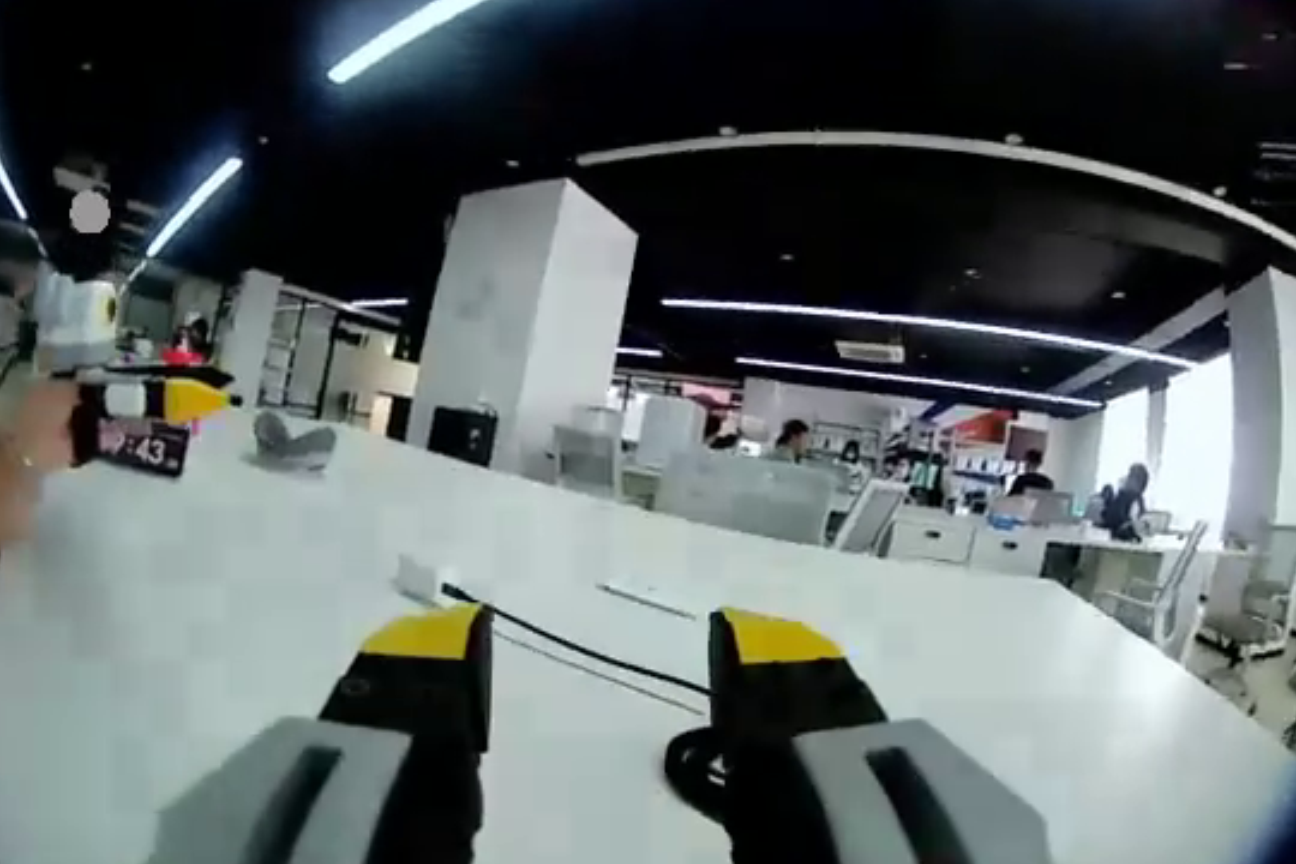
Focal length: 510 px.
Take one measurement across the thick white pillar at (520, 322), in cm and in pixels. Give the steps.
Actual size ≈ 144.0 cm
Edge pixels: (433, 305), (617, 341)
Apparent size = √((617 − 433)² + (341 − 305)²) = 187 px
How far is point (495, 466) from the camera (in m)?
3.177
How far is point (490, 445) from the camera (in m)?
3.125
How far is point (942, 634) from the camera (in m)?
0.441
